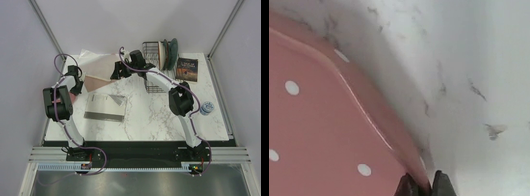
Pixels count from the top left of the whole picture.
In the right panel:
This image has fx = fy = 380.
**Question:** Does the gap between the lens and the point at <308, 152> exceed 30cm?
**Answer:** no

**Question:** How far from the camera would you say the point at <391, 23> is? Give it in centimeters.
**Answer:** about 13.5cm

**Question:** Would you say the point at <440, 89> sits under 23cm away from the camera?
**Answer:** yes

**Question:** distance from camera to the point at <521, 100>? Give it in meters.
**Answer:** about 0.130m

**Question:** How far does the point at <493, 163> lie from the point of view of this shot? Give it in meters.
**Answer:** about 0.145m

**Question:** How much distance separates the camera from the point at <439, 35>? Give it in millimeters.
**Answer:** about 130mm

